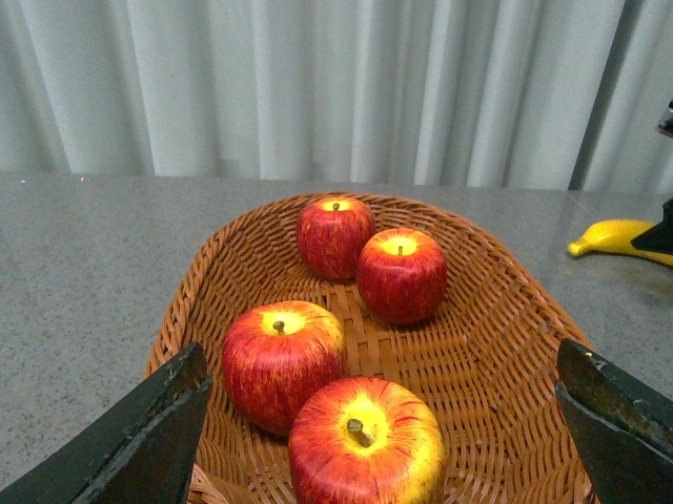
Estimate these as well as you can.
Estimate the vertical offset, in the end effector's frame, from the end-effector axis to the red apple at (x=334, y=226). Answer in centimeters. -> For the arm to point straight at the red apple at (x=334, y=226), its up/down shift in the gripper's own frame is 8 centimeters down.
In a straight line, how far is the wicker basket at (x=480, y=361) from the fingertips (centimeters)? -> Estimated at 22 centimeters.
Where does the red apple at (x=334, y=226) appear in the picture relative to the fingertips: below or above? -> The red apple at (x=334, y=226) appears above the fingertips in the picture.
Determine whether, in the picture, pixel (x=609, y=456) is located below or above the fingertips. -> In the picture, pixel (x=609, y=456) is below the fingertips.
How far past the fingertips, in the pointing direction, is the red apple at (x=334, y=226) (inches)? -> 9 inches or so.
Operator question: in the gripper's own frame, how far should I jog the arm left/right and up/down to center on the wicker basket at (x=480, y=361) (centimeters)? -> The gripper should go 9 centimeters right and 14 centimeters down.
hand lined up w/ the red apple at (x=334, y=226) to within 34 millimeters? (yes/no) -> no
